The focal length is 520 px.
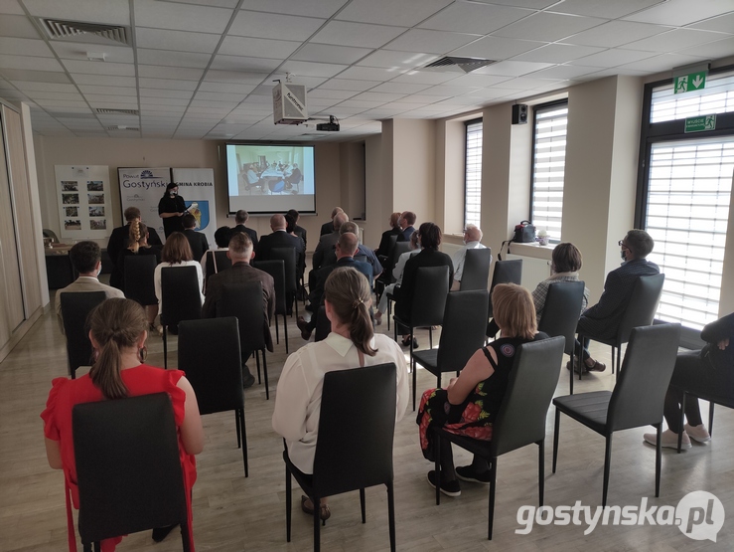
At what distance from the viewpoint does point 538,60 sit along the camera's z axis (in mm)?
4840

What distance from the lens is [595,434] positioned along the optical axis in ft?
11.2

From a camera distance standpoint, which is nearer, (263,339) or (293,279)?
(263,339)

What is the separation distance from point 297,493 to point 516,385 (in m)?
1.35

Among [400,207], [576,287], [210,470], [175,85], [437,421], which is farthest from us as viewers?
[400,207]

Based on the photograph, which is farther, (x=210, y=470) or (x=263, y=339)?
(x=263, y=339)

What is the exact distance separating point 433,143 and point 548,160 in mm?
2601

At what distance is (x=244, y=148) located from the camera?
11.9 metres

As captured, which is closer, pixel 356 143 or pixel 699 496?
pixel 699 496

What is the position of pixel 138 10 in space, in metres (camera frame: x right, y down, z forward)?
(-1.47, -1.71, 3.32)

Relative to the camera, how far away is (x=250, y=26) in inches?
144

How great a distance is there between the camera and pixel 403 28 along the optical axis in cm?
380

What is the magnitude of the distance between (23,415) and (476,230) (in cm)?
432

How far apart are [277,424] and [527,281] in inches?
228

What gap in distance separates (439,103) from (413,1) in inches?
169

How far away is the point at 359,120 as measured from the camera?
906 centimetres

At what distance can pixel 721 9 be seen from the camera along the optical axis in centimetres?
345

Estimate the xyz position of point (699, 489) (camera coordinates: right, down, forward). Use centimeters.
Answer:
(178, 114, 275)

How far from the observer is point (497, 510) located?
102 inches

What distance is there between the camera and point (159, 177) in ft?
37.5

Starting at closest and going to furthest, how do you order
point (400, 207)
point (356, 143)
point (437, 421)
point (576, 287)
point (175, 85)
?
point (437, 421) < point (576, 287) < point (175, 85) < point (400, 207) < point (356, 143)

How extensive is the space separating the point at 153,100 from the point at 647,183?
19.9 ft

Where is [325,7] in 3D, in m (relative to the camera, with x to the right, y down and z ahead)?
(-0.27, -1.73, 3.31)
